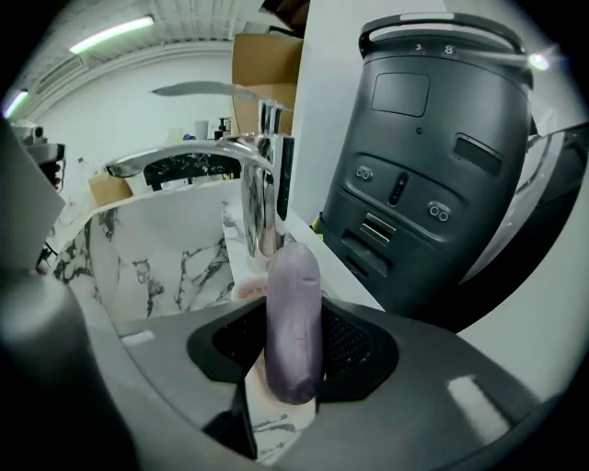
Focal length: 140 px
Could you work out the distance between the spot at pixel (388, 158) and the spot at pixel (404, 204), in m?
Estimated: 0.127 m.
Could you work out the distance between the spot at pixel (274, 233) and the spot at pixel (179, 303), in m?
Estimated: 0.263 m.
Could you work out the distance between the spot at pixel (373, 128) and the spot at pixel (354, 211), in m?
Estimated: 0.258 m.
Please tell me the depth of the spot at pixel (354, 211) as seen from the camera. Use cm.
43.4 cm or so.
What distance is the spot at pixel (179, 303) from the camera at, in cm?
Approximately 21.0 cm.
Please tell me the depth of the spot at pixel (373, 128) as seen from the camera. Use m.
Roughly 0.309 m.
